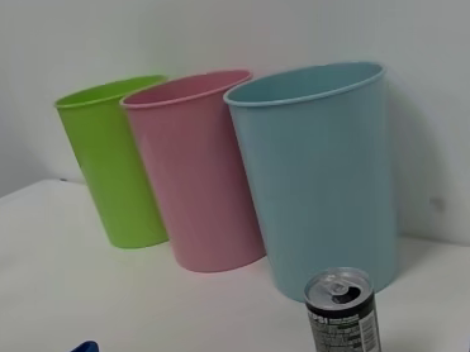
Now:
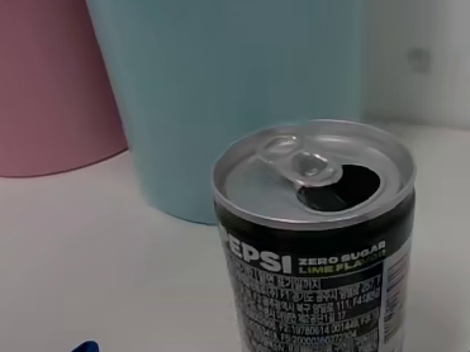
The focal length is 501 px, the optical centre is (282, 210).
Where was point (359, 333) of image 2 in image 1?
[354, 347]
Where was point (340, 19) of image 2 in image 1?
[373, 203]
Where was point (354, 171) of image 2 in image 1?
[352, 288]
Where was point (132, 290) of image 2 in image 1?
[270, 334]
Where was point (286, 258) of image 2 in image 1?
[325, 319]
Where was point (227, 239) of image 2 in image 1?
[308, 312]
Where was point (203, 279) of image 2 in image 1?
[304, 330]
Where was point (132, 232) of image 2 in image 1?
[269, 305]
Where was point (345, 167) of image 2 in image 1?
[349, 287]
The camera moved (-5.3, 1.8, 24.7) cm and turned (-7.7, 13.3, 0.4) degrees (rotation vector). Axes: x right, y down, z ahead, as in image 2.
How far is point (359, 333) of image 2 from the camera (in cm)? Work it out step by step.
Same point in image 1: (354, 347)
Lens distortion: small
Corrected for the turn = (354, 347) rotated by (7.7, -13.3, -0.4) degrees = (237, 276)
Parallax in x = 237 − 359 = -122 px
Pixels from centre = 237 − 282 = -45 px
Depth = (focal length × move right − pixels from centre × move ahead) ÷ parallax = (501 × (-5.3) − (-45) × 24.7) ÷ (-122) = (-2655.3 − (-1111.5)) ÷ (-122) = -1543.8 ÷ (-122) = 12.7 cm
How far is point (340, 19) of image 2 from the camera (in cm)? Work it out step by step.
Same point in image 1: (373, 203)
Lens distortion: small
Corrected for the turn = (373, 203) rotated by (7.7, -13.3, -0.4) degrees = (256, 135)
Parallax in y = 135 − 19 = 116 px
Pixels from centre = 135 − 210 = -75 px
Depth = (focal length × move down − pixels from centre × move ahead) ÷ parallax = (501 × 1.8 − (-75) × 24.7) ÷ 116 = (901.8 − (-1852.5)) ÷ 116 = 2754.3 ÷ 116 = 23.7 cm
